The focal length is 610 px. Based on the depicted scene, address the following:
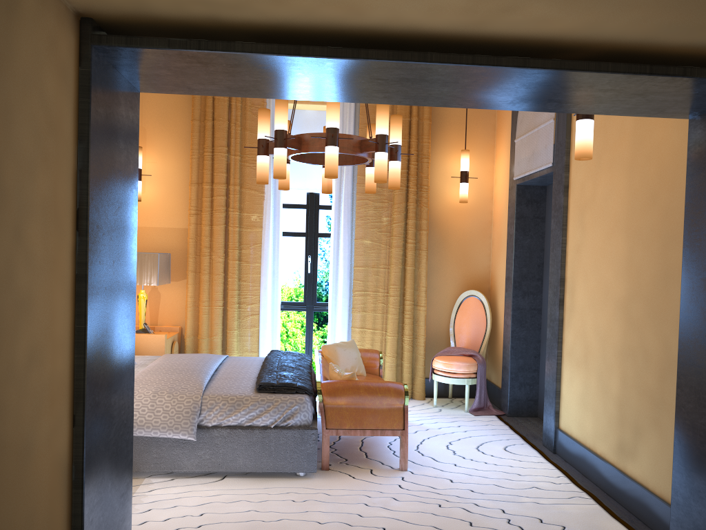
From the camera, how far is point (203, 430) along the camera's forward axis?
386 centimetres

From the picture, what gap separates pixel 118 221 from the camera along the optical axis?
2.36 m

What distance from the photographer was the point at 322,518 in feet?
10.9

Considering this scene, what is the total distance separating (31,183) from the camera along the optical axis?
1703mm

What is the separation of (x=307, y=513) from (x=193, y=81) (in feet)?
7.66

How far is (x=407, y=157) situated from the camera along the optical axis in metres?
6.16

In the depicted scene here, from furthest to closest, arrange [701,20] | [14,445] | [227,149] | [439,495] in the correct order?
1. [227,149]
2. [439,495]
3. [701,20]
4. [14,445]

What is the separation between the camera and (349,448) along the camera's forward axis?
4.57m

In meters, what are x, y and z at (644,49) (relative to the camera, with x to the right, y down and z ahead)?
(1.03, -0.81, 2.16)

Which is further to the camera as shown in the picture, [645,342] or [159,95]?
[159,95]

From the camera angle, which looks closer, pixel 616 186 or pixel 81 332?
pixel 81 332

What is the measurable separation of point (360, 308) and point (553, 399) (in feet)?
7.36

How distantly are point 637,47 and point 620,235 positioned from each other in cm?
187

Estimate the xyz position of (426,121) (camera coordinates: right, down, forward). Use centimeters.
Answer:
(74, -158, 618)

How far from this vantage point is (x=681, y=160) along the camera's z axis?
3193mm

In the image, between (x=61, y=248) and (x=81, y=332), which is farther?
(x=81, y=332)

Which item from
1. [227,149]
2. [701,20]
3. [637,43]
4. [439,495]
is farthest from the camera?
[227,149]

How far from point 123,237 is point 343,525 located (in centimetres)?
190

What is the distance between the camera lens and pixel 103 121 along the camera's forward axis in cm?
216

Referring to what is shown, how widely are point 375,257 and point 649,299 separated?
3160 millimetres

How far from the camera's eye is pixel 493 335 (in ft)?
20.8

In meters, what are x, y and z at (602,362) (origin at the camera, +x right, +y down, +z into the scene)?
(1.63, 0.55, 3.98)

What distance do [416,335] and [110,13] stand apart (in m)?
4.77
